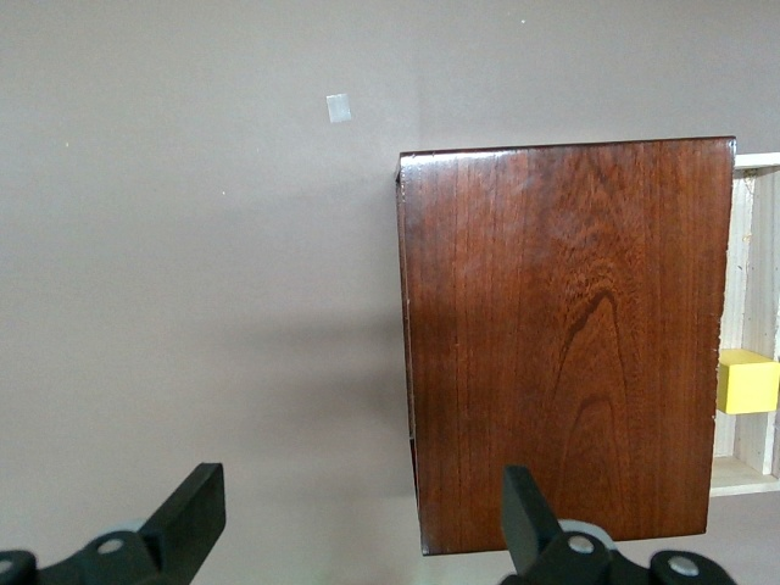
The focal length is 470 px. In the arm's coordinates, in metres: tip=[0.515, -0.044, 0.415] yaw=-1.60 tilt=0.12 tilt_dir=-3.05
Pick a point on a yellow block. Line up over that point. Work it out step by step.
Yellow block: at (748, 377)
Going straight down, the gripper lands at: (380, 276)
Error right in the image ≈ 0.334 m
Error up in the image ≈ -0.068 m
Image right, in the arm's axes = (cos(yaw), sin(yaw)) = (cos(-1.60), sin(-1.60)) = (-0.029, -1.000)
Image up, in the arm's axes = (-sin(yaw), cos(yaw)) = (1.000, -0.029)
Move = error right · image right + error up · image up = 0.334 · (-0.029, -1.000) + (-0.068) · (1.000, -0.029) = (-0.078, -0.332) m
Goal = tip + move = (0.515, -0.044) + (-0.078, -0.332) = (0.437, -0.376) m
Distance to move = √((-0.078)² + (-0.332)²) = 0.341 m
Lined up already (within 0.02 m)? 0.341 ≥ 0.02, so no
